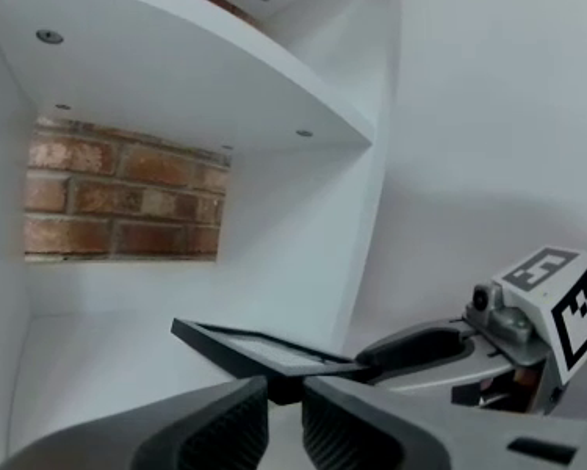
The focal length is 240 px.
please estimate depth for the white shelf at pixel (176, 72)
I need it in inches. Answer in a sentence.
It's roughly 4.7 inches from the lens.
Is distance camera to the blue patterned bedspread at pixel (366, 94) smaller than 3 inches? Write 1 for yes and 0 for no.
I don't see any blue patterned bedspread in this image.
